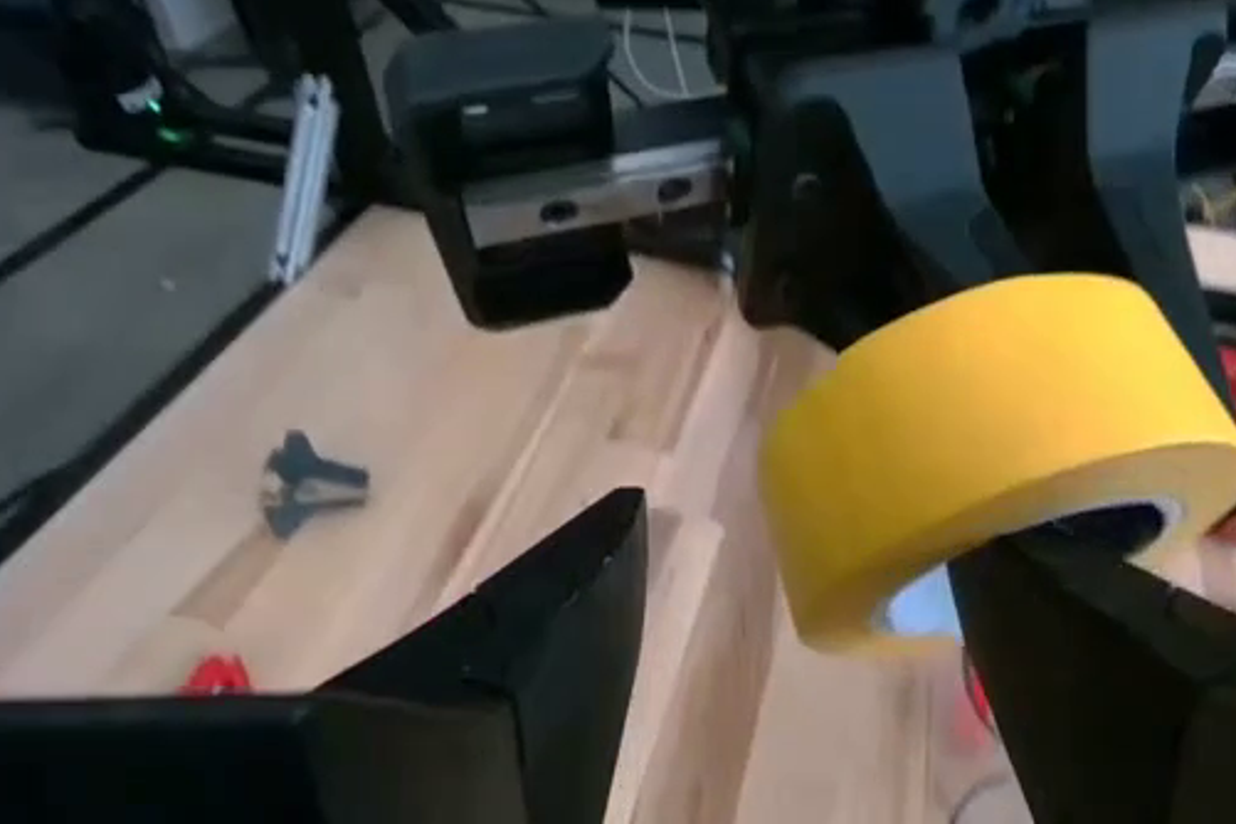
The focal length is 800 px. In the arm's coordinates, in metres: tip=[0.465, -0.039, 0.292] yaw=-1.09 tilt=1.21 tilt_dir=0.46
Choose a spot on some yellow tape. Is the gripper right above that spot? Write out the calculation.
Yellow tape: pixel (1022, 408)
Where the gripper would land: (807, 514)
Gap right in the image ≈ 0.020 m
Gap up in the image ≈ -0.007 m (measured in the arm's xy plane; from this camera angle, the point appears above the landing spot)
Image right, in the arm's axes = (cos(yaw), sin(yaw)) = (cos(-1.09), sin(-1.09)) = (0.462, -0.887)
Image up, in the arm's axes = (-sin(yaw), cos(yaw)) = (0.887, 0.462)
Move = gap right · image right + gap up · image up = 0.020 · (0.462, -0.887) + (-0.007) · (0.887, 0.462) = (0.003, -0.021) m
Target = tip + move = (0.465, -0.039) + (0.003, -0.021) = (0.468, -0.060) m
Length of the move = √(0.003² + (-0.021)²) = 0.021 m
Lined up (within 0.02 m)? 0.021 ≥ 0.02, so no
